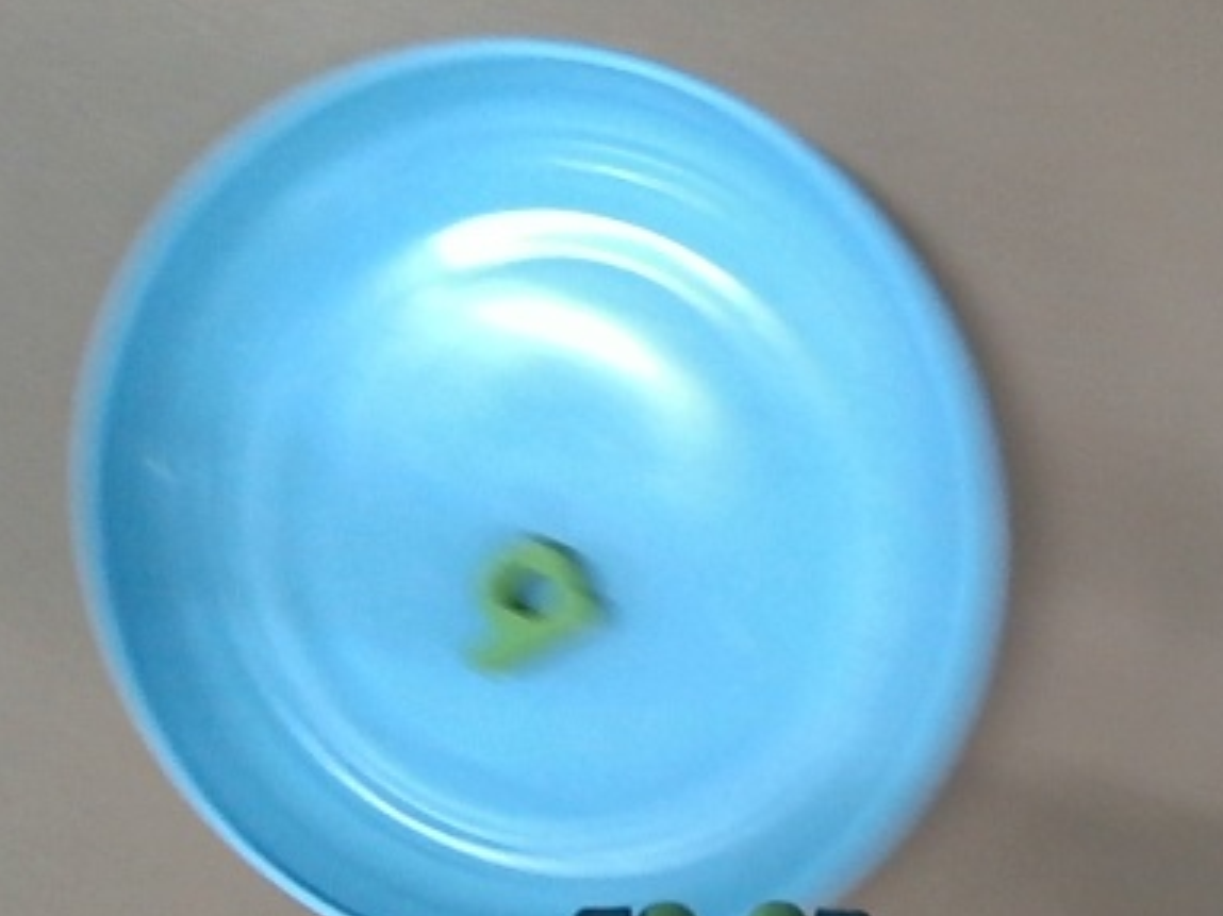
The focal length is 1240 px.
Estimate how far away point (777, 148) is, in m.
0.24
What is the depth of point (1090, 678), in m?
0.27
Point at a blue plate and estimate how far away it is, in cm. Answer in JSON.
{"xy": [541, 505], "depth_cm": 27.7}
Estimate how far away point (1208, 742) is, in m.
0.27
